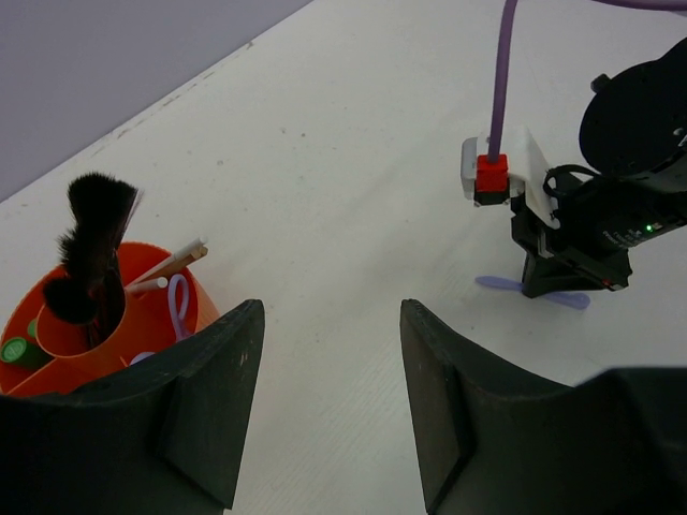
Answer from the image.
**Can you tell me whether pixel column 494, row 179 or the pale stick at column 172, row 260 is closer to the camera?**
pixel column 494, row 179

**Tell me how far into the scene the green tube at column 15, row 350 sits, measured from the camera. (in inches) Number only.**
12

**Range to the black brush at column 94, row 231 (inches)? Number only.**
9

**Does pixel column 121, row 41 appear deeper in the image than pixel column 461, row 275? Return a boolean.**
True

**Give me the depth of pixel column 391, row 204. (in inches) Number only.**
18

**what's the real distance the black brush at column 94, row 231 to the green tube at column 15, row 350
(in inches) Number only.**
6

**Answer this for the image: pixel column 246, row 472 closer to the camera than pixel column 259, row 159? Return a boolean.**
True

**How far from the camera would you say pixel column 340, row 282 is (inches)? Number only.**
17

